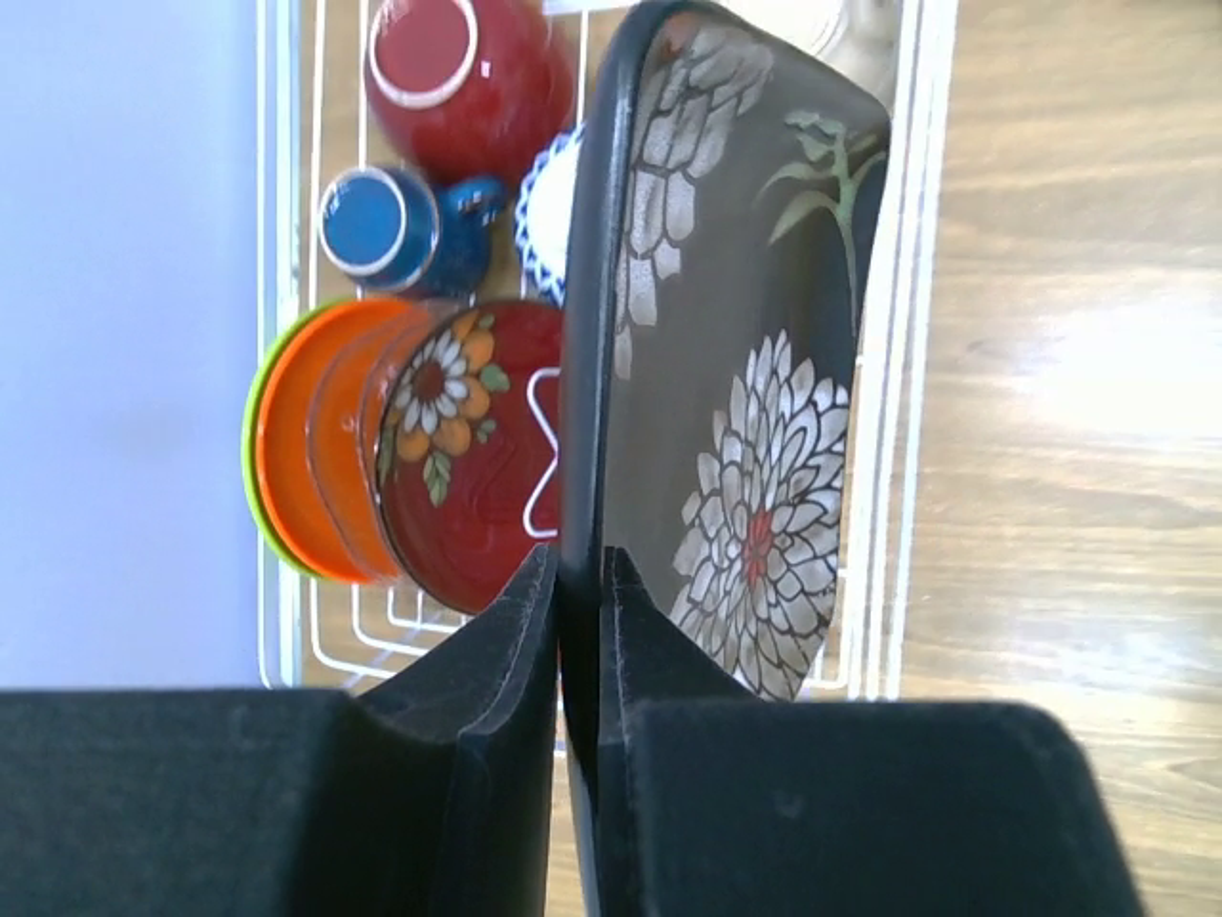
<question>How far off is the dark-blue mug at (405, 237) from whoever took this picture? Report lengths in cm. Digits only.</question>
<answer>35.7</answer>
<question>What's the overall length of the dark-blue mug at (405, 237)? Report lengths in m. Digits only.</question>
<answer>0.089</answer>
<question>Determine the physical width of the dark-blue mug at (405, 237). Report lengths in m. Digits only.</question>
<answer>0.061</answer>
